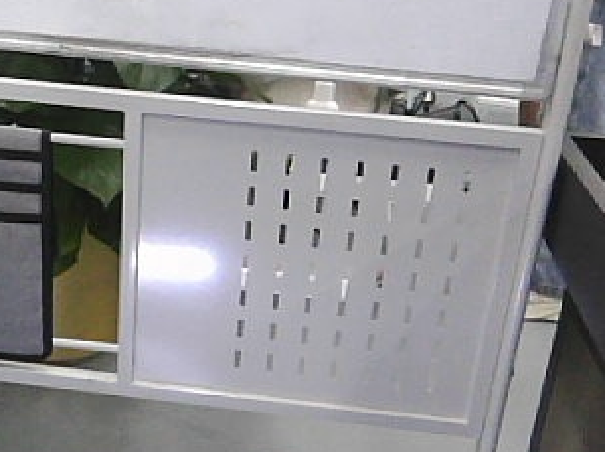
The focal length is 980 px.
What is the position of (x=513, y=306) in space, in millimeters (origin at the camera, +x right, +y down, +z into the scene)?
(233, 91, 1097)

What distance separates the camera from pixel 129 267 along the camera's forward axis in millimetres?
1130

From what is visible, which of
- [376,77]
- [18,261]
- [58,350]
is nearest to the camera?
[376,77]

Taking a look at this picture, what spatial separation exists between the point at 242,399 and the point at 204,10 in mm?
461

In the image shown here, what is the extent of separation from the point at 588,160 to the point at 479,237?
13.8cm

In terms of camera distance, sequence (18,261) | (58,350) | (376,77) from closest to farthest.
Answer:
(376,77), (18,261), (58,350)

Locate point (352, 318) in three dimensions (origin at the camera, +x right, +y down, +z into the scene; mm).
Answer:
(58, 108, 1135)

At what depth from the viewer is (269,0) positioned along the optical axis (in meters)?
1.017

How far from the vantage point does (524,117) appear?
106.7 centimetres

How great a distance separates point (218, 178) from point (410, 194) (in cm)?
21.1

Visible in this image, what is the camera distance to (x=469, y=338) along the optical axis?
113.6 centimetres

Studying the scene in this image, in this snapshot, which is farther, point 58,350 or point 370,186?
point 58,350

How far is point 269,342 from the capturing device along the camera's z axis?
1.152m

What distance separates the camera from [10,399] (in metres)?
1.885

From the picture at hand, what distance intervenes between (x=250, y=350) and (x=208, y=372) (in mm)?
60

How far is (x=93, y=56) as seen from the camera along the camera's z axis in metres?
1.036

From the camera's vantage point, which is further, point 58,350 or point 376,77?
point 58,350

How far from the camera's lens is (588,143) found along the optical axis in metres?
1.152

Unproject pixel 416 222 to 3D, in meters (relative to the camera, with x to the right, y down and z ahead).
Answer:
(0.125, -0.004, 1.090)

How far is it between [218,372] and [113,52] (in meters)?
0.398

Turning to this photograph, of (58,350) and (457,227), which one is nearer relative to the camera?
(457,227)

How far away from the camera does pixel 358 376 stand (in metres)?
1.160

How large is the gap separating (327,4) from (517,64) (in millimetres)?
203
